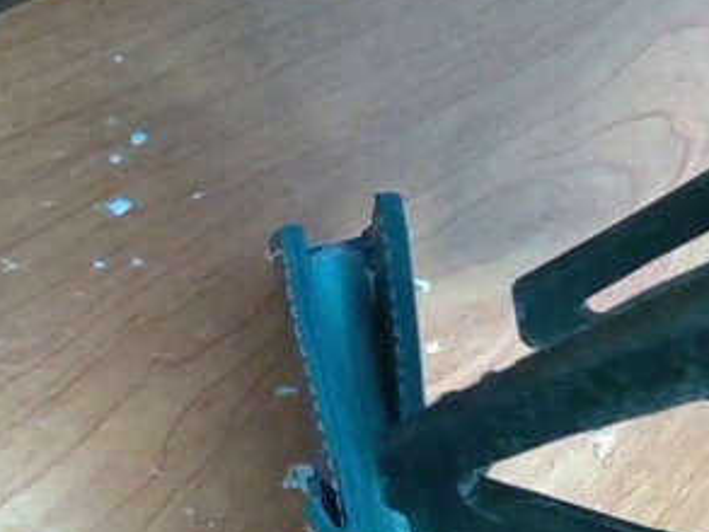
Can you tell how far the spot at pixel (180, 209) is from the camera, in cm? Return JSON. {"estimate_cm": 20.4}
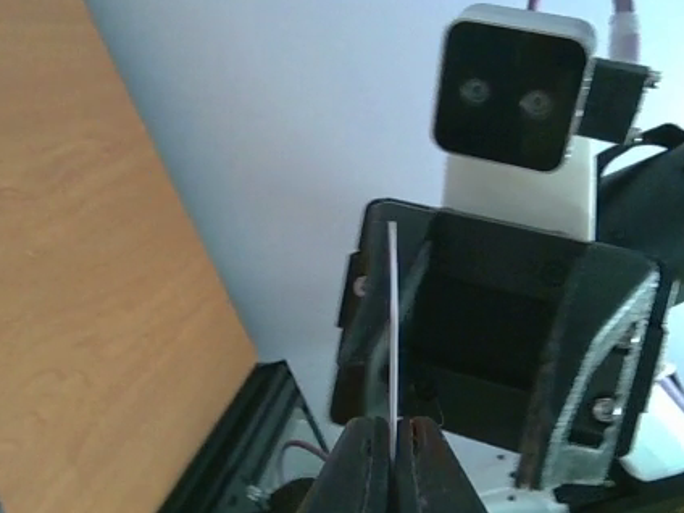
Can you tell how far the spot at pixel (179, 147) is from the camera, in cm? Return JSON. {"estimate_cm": 83.2}
